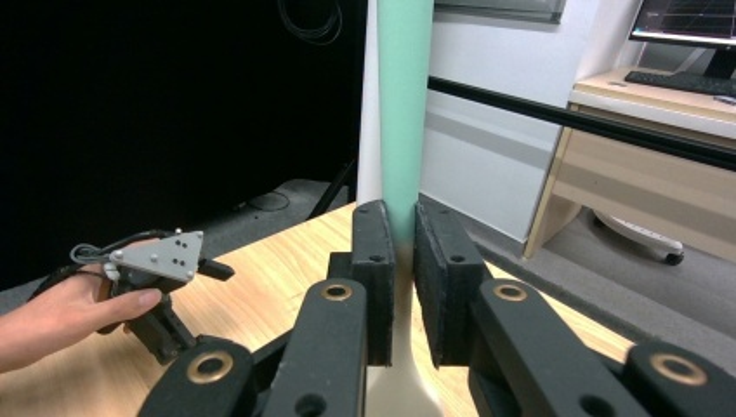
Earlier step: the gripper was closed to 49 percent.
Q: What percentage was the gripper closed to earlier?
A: 49 percent
Q: Which is farther from the spot the photo was taken from, the spot at pixel (657, 23) or the handle near (403, 112)? Reply in plain English.
A: The more distant is the spot at pixel (657, 23).
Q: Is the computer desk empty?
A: No, there is a keyboard and a monitor on it.
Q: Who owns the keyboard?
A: Can't tell from the photo
Q: what's the real distance the spot at pixel (80, 360) to the spot at pixel (493, 153)
In metres, please. Reply in plain English.
A: Around 1.52 m, point to point.
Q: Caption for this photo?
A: Black gripper holding a pale green object
